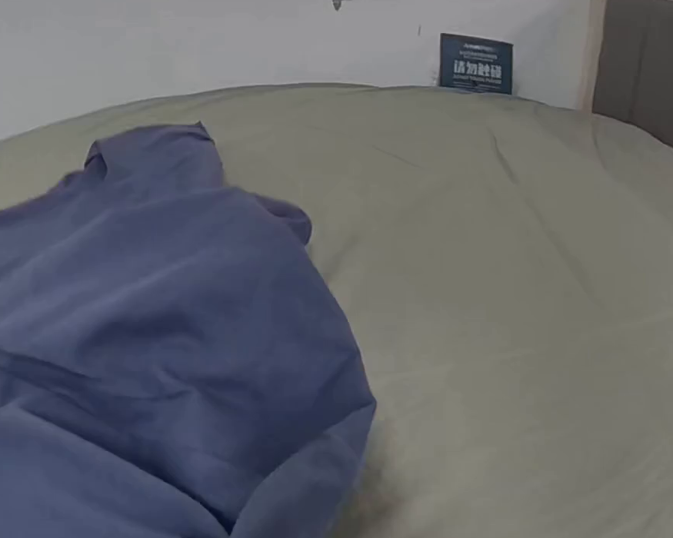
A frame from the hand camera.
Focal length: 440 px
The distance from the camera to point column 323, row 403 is 167 millimeters.
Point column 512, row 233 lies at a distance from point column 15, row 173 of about 560 millimeters.
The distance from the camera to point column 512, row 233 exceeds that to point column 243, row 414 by 151 millimeters.
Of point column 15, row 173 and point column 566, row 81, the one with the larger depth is point column 566, row 81.
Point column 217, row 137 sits 499 millimeters from the camera.
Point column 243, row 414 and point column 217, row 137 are 415 millimeters apart.
